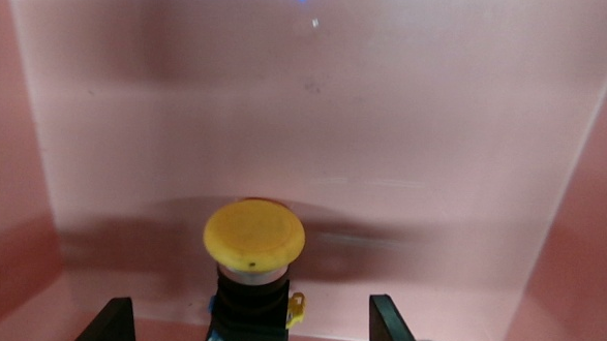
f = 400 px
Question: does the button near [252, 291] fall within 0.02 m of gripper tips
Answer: yes

